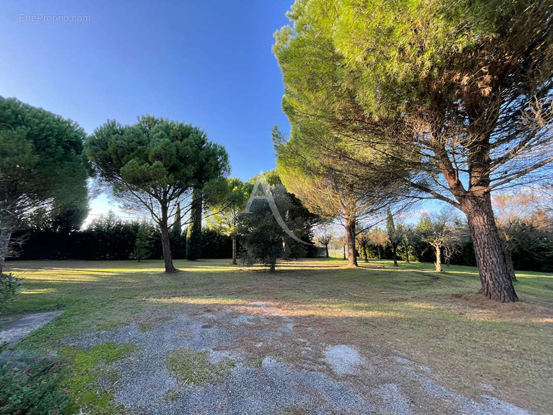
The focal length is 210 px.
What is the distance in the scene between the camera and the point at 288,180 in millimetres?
12359

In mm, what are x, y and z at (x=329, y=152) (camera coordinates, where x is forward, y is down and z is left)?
(5852, -1519, -1462)

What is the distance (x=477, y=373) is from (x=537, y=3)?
545 cm

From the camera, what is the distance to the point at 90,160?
8.97 meters

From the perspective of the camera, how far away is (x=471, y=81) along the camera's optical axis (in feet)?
13.0

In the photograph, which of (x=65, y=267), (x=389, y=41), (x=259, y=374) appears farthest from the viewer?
(x=65, y=267)

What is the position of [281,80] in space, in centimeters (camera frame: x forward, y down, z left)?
(591, -353, -15)

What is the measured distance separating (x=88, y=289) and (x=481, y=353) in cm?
880

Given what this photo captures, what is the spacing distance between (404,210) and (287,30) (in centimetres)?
633

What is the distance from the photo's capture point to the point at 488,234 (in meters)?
4.77

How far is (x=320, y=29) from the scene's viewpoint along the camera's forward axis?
190 inches

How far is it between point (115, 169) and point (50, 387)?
9.70 m

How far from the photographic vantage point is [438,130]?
458 cm

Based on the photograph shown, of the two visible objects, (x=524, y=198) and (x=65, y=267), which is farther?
(x=65, y=267)

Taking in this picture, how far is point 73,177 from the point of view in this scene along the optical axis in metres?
8.42

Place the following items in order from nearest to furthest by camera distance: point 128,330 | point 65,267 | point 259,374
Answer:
point 259,374, point 128,330, point 65,267

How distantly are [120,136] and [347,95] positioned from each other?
9.23 m

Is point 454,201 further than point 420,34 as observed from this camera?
Yes

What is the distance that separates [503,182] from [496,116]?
1.34 metres

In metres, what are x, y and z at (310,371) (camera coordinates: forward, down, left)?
(2.18, 1.67, -0.35)

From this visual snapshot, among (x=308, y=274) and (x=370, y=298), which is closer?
(x=370, y=298)

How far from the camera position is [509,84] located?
13.8ft

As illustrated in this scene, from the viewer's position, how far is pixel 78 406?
5.30 ft
